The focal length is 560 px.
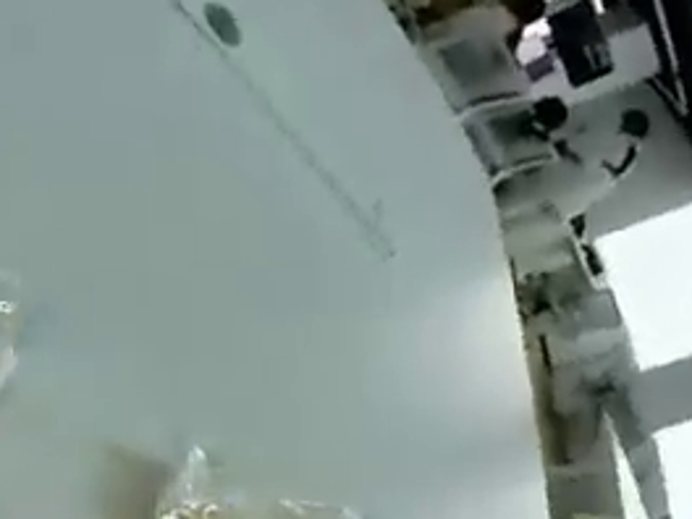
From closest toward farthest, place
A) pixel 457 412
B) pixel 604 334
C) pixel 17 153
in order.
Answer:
pixel 17 153 < pixel 457 412 < pixel 604 334

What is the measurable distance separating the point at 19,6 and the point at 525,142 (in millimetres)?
3131

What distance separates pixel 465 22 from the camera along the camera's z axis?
2.24 meters

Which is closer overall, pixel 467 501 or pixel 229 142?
pixel 229 142

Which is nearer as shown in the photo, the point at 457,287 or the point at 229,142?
the point at 229,142

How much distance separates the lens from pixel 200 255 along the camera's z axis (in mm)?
270

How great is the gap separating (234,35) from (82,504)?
333mm

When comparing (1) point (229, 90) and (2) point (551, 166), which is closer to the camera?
(1) point (229, 90)

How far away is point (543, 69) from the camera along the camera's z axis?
3536 mm

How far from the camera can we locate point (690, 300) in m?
4.64

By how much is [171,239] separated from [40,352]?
0.315 ft

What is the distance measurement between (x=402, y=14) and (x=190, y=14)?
92.43 inches

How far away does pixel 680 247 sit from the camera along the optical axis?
4958 mm

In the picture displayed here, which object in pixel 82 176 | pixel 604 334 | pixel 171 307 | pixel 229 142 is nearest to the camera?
pixel 82 176

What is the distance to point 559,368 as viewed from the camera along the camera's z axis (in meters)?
4.78

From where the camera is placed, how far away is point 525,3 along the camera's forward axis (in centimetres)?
228.8

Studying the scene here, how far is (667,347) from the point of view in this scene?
4530 mm

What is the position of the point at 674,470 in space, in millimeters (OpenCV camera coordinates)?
(2801, 1788, 3887)

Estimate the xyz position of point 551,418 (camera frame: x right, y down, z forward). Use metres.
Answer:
(1.819, 1.399, 4.542)

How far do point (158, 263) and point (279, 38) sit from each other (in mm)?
289

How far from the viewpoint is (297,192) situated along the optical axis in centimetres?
38.2

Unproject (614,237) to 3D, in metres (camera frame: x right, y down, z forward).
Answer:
(2.847, -0.248, 5.414)

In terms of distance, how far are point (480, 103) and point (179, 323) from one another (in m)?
2.46
